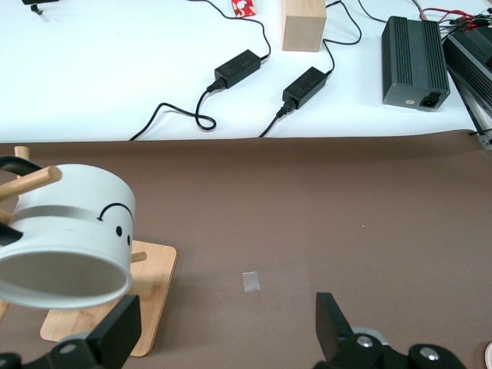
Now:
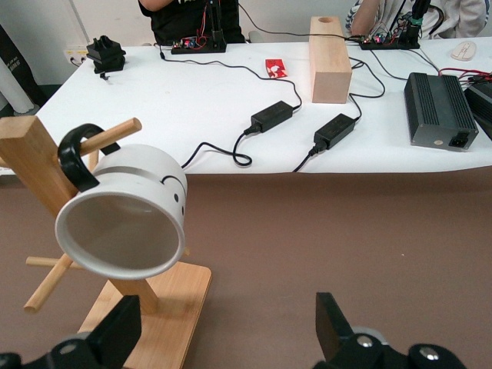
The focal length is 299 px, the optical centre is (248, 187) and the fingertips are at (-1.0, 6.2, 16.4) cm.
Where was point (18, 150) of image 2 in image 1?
out of view
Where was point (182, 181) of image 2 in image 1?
[128, 203]
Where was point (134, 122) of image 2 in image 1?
[49, 174]
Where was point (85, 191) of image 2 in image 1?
[8, 246]
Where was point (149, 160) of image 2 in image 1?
[84, 189]
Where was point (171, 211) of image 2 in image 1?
[112, 253]
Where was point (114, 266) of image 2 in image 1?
[61, 296]
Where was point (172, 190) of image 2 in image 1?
[114, 224]
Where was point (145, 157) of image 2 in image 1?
[79, 187]
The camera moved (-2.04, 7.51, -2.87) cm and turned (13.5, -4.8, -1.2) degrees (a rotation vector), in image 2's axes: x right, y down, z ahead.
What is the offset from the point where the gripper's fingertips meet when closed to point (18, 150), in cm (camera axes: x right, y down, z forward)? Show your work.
Same point in image 1: out of view, so can't triangulate
Depth ≈ 20.4 cm
Right of the camera ≈ -15.9 cm
Down from the camera ≈ -2.6 cm
From the fingertips = (right, down, depth) - fingertips = (-15.9, -2.6, 20.4) - (-1.0, 6.2, 16.4) = (-14.9, -8.8, 4.0) cm
Between the fingers? no
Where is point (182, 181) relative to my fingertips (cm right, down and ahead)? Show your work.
Same point in image 1: (128, 203)
Lens distortion: small
Corrected for the turn = (128, 203) rotated by (-13.5, 4.8, 1.2) degrees = (151, 272)
Shift in y = 272 - 181 = 91 px
Pixels from centre = 272 - 187 = 85 px
Depth = (focal length × move down - pixels from centre × move ahead) / shift = (299 × 7.51 - 85 × (-2.87)) / 91 = (2245.49 - (-243.95)) / 91 = 2489.44 / 91 = 27.4 cm
Right of the camera = (x - centre x) × depth / focal length = (182 - 248) × 27.4 / 299 = -6.0 cm
Down from the camera = (y - centre y) × depth / focal length = (181 - 187) × 27.4 / 299 = -0.5 cm
From the fingertips = (right, down, depth) - fingertips = (-6.0, -0.5, 27.4) - (-1.0, 6.2, 16.4) = (-5.0, -6.7, 11.0) cm
Between the fingers? no
